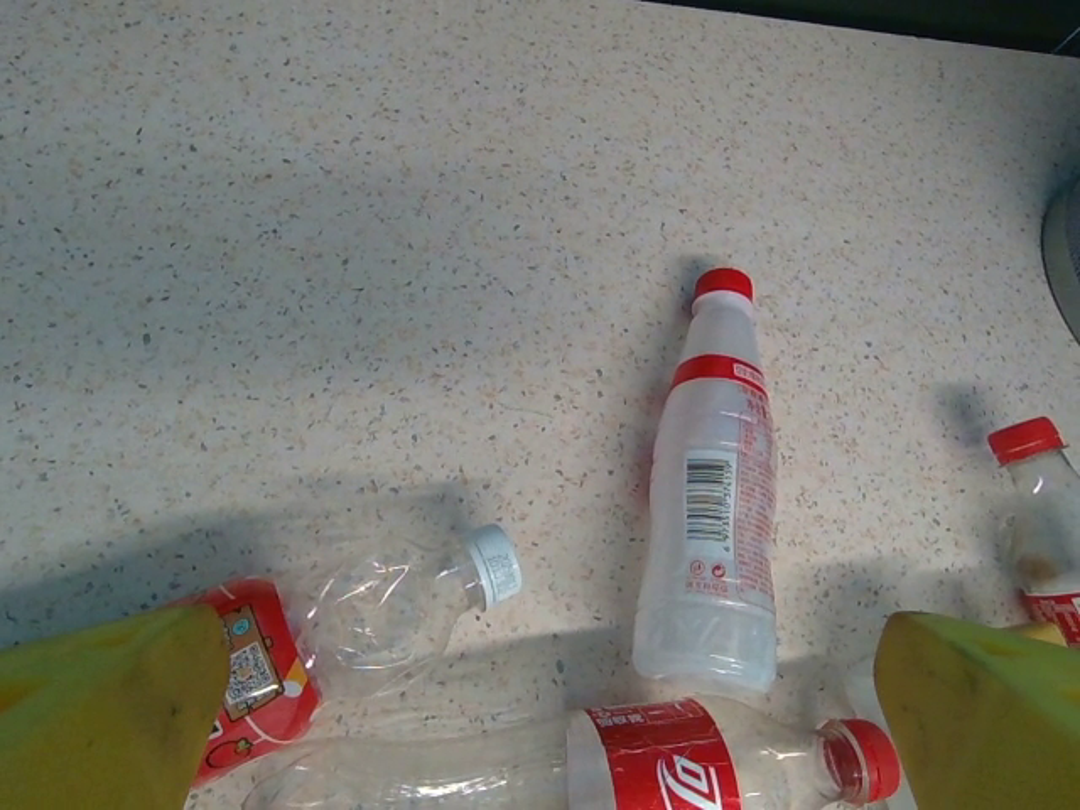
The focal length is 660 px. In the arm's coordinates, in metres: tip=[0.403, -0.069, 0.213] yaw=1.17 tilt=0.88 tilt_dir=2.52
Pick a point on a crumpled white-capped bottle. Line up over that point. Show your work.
Crumpled white-capped bottle: at (397, 599)
Going straight down, the gripper lands at: (429, 658)
Gap right in the image ≈ -0.015 m
Gap up in the image ≈ 0.023 m
Image right, in the arm's axes = (cos(yaw), sin(yaw)) = (cos(1.17), sin(1.17)) = (0.390, 0.921)
Image up, in the arm's axes = (-sin(yaw), cos(yaw)) = (-0.921, 0.390)
Move = gap right · image right + gap up · image up = -0.015 · (0.390, 0.921) + 0.023 · (-0.921, 0.390) = (-0.027, -0.005) m
Goal = tip + move = (0.403, -0.069) + (-0.027, -0.005) = (0.376, -0.074) m
Length of the move = √((-0.027)² + (-0.005)²) = 0.027 m
Already lined up (within 0.02 m)? 0.027 ≥ 0.02, so no
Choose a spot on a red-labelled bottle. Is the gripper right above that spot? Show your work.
Red-labelled bottle: at (675, 760)
Going straight down, the gripper lands at: (429, 658)
Gap right in the image ≈ 0.081 m
Gap up in the image ≈ -0.033 m
Image right, in the arm's axes = (cos(yaw), sin(yaw)) = (cos(1.17), sin(1.17)) = (0.390, 0.921)
Image up, in the arm's axes = (-sin(yaw), cos(yaw)) = (-0.921, 0.390)
Move = gap right · image right + gap up · image up = 0.081 · (0.390, 0.921) + (-0.033) · (-0.921, 0.390) = (0.062, 0.062) m
Goal = tip + move = (0.403, -0.069) + (0.062, 0.062) = (0.465, -0.007) m
Length of the move = √(0.062² + 0.062²) = 0.088 m
Lined up (within 0.02 m)? 0.088 ≥ 0.02, so no
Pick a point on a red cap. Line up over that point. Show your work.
Red cap: at (724, 284)
Going straight down, the gripper lands at: (429, 658)
Gap right in the image ≈ 0.135 m
Gap up in the image ≈ 0.181 m
Image right, in the arm's axes = (cos(yaw), sin(yaw)) = (cos(1.17), sin(1.17)) = (0.390, 0.921)
Image up, in the arm's axes = (-sin(yaw), cos(yaw)) = (-0.921, 0.390)
Move = gap right · image right + gap up · image up = 0.135 · (0.390, 0.921) + 0.181 · (-0.921, 0.390) = (-0.114, 0.195) m
Goal = tip + move = (0.403, -0.069) + (-0.114, 0.195) = (0.289, 0.126) m
Length of the move = √((-0.114)² + 0.195²) = 0.226 m
Already lined up (within 0.02 m)? 0.226 ≥ 0.02, so no
